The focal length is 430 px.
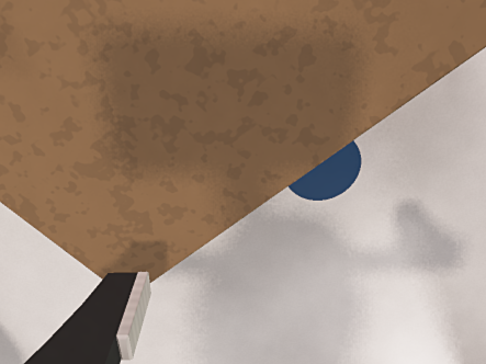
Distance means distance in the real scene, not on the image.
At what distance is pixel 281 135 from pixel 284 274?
0.344 ft

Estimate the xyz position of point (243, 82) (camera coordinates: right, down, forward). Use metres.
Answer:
(0.000, -0.022, 0.097)

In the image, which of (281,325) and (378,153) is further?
(281,325)

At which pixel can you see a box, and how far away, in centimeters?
[200,87], 9.7 centimeters

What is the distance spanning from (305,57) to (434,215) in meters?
0.118

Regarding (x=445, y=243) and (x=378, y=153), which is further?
(x=445, y=243)

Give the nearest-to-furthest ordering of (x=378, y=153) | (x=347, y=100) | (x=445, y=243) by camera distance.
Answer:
(x=347, y=100) < (x=378, y=153) < (x=445, y=243)

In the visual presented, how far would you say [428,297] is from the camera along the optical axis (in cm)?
20.5

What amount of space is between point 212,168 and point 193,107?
1.6 cm

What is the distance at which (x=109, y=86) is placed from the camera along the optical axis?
96 mm

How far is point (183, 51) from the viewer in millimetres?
93

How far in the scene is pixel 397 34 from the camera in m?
0.093

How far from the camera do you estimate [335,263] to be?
0.628 ft

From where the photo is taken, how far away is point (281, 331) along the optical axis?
0.211m

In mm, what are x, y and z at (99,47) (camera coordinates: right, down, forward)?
(-31, -29, 92)

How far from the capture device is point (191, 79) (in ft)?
0.314

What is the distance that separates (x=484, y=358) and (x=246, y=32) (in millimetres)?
226

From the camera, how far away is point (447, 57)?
0.315 ft
